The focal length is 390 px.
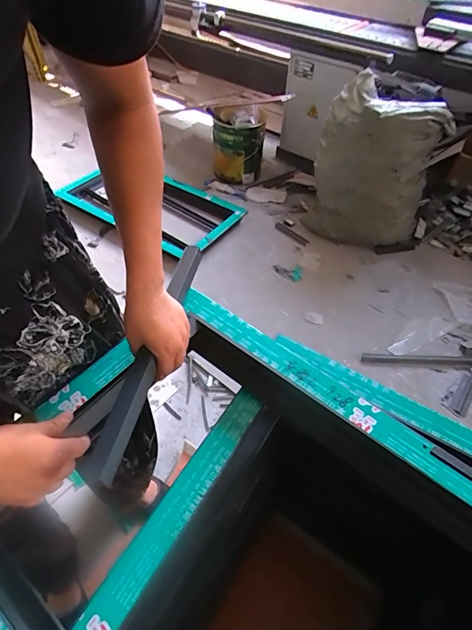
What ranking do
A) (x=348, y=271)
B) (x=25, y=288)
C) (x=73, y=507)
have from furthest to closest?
(x=348, y=271) > (x=73, y=507) > (x=25, y=288)

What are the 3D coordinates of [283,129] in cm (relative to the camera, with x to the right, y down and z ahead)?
(28.0, -108.7, 227.9)

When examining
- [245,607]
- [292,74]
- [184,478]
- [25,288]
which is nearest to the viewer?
[25,288]

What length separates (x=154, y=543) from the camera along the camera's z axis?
0.47 meters

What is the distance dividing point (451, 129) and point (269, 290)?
101.5 centimetres

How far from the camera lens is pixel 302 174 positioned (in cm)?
224.1

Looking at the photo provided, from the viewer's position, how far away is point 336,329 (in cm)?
156.0

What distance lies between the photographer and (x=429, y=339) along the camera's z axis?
5.000 ft

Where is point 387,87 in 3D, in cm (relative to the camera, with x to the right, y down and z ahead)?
(62.1, -93.3, 159.8)

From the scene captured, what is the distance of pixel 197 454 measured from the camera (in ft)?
1.78

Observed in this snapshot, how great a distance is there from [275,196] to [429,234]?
839 mm

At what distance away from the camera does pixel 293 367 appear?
0.56m

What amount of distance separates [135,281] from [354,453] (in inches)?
14.87

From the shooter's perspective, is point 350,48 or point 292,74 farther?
point 292,74

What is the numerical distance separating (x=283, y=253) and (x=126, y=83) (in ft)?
4.87

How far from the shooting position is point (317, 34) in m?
1.90

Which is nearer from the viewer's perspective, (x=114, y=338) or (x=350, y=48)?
(x=114, y=338)

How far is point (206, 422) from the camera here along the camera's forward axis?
127.9 centimetres

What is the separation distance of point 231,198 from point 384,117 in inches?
34.61

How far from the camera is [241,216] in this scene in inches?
76.82

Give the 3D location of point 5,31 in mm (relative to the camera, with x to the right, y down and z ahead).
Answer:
(-114, -141, 193)

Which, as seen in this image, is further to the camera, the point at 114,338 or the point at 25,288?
the point at 114,338

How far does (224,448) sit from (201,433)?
731 millimetres
